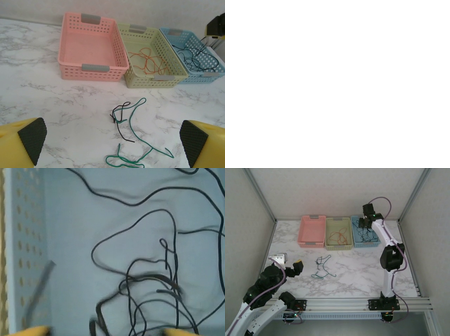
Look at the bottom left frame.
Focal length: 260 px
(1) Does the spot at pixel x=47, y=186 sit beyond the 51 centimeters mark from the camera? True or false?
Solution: False.
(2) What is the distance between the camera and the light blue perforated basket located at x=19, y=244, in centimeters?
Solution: 20.6
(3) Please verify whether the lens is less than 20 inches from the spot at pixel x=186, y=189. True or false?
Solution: True.
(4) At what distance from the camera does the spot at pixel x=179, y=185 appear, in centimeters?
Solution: 27.7
